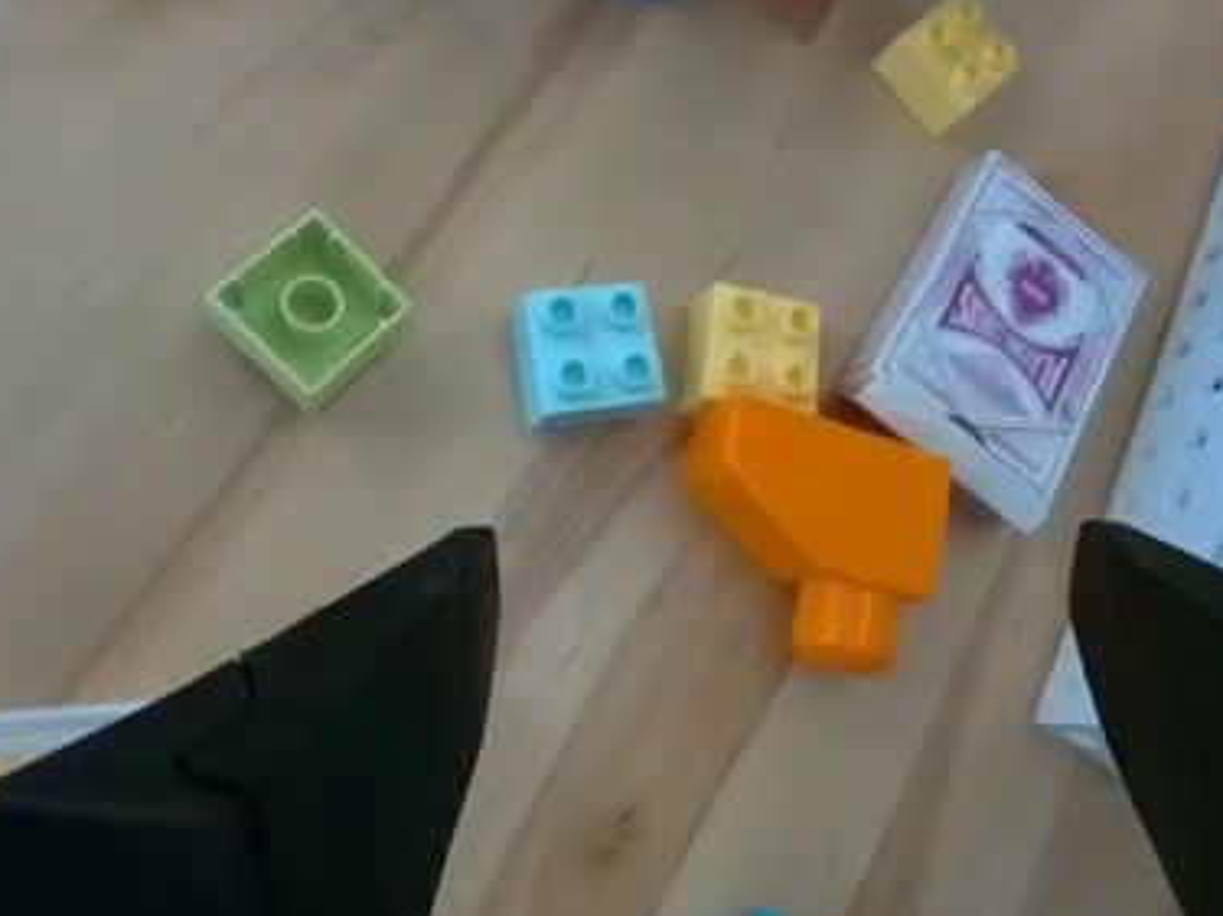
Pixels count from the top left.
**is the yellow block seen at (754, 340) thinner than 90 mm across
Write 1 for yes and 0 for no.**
1

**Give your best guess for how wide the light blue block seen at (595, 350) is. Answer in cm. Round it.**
Best guess: 4 cm.

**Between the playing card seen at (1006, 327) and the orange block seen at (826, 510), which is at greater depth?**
The playing card, it's more distant.

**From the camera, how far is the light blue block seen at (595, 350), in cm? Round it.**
Roughly 26 cm.

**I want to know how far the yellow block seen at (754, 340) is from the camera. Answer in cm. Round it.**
28 cm, roughly.

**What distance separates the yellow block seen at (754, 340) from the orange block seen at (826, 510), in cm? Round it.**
About 5 cm apart.

